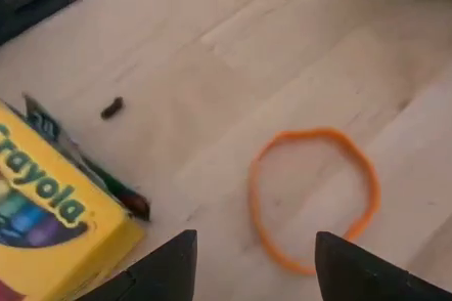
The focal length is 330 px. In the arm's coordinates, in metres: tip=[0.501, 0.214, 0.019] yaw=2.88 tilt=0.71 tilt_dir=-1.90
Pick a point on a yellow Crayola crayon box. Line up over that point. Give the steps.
Yellow Crayola crayon box: pixel (21, 233)
Spot straight below the gripper: (254, 253)
Gap right in the picture ≈ -0.077 m
Gap up in the picture ≈ 0.001 m
Picture right, in the arm's axes = (cos(yaw), sin(yaw)) = (cos(2.88), sin(2.88)) = (-0.966, 0.259)
Picture up, in the arm's axes = (-sin(yaw), cos(yaw)) = (-0.259, -0.966)
Move = gap right × picture right + gap up × picture up = -0.077 × (-0.966, 0.259) + 0.001 × (-0.259, -0.966) = (0.074, -0.021) m
Target = tip + move = (0.501, 0.214) + (0.074, -0.021) = (0.575, 0.193) m
Distance to move = √(0.074² + (-0.021)²) = 0.077 m
Already lined up (within 0.02 m)? 0.077 ≥ 0.02, so no
